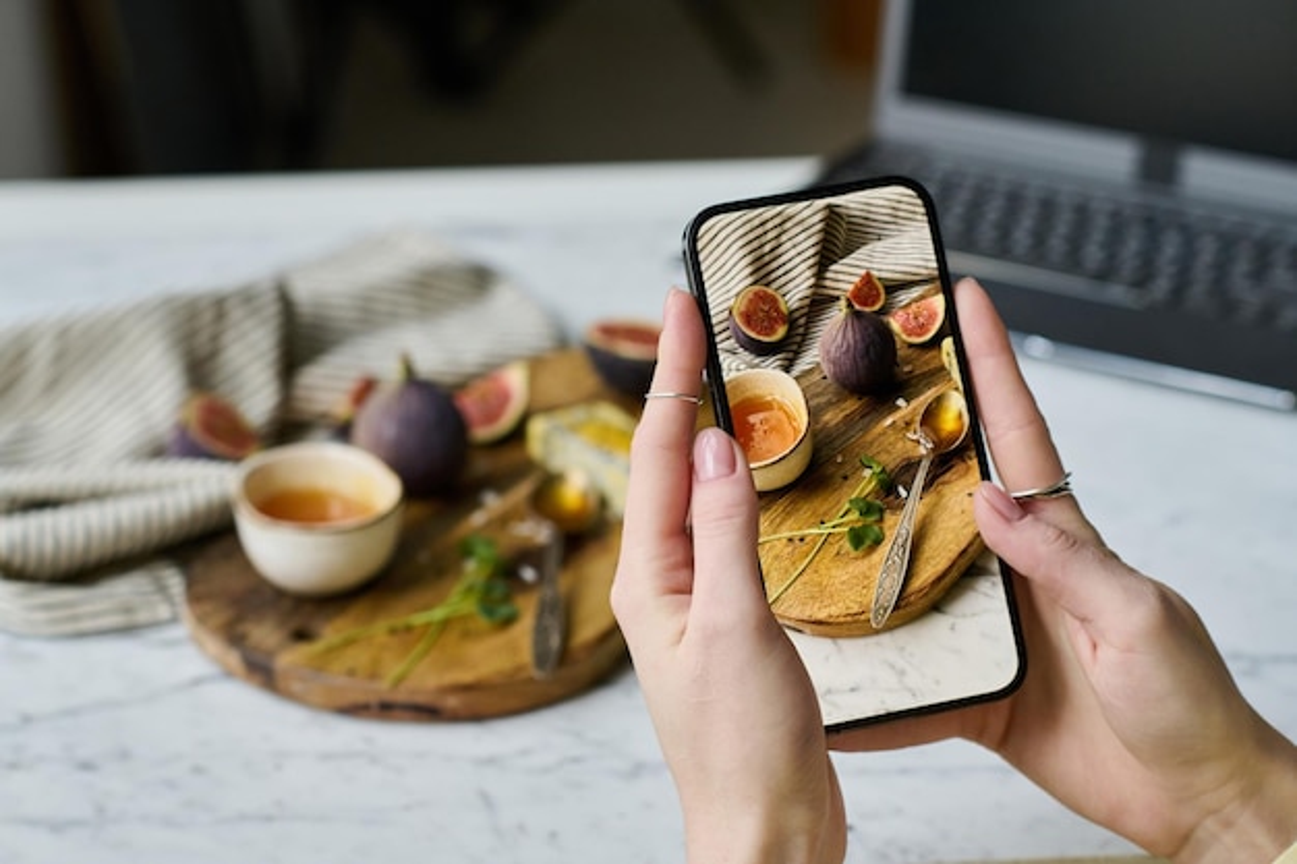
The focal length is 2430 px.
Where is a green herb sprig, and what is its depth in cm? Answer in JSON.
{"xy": [458, 603], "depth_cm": 93.9}
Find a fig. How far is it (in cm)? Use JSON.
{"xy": [413, 432], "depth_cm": 99.5}
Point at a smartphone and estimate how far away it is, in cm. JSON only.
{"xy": [858, 444], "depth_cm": 78.7}
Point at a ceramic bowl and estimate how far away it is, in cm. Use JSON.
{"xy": [318, 516], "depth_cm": 97.3}
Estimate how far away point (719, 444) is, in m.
0.748
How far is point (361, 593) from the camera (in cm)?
95.5
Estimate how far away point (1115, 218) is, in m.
1.186
